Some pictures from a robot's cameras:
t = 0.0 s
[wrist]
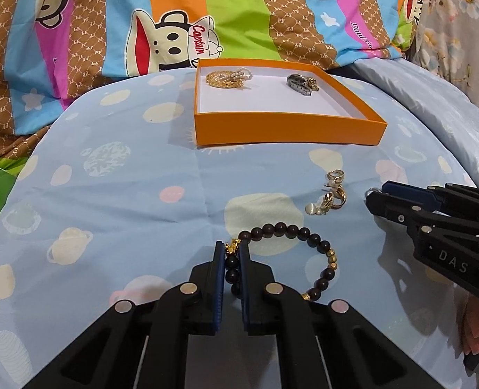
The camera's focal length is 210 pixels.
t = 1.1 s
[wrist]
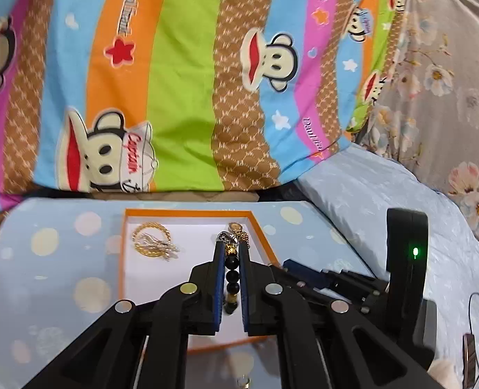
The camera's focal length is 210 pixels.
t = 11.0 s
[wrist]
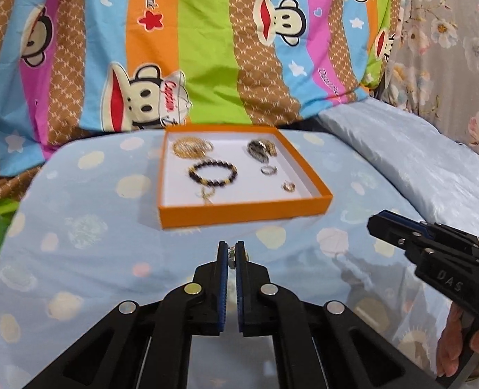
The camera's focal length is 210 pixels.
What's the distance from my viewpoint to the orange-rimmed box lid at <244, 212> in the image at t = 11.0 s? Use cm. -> Around 23.2 cm
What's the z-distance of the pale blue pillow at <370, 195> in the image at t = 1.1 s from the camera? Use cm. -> Around 54.7 cm
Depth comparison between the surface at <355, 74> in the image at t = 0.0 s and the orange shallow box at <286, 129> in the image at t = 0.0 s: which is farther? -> The surface at <355, 74> in the image at t = 0.0 s
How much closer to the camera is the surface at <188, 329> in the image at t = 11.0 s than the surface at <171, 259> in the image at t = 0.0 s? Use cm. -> 6.0 cm
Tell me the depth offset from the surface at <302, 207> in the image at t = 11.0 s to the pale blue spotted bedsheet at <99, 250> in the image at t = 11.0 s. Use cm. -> Around -6.4 cm
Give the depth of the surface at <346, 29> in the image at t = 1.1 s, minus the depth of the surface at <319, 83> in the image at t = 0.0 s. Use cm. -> 27.2 cm
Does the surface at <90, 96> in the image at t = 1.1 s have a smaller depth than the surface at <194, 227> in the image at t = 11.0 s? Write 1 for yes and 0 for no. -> 0
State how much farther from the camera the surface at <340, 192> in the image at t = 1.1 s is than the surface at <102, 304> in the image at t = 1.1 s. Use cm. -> Around 31.2 cm
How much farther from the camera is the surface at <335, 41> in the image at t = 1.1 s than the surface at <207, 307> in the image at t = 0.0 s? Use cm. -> 53.0 cm
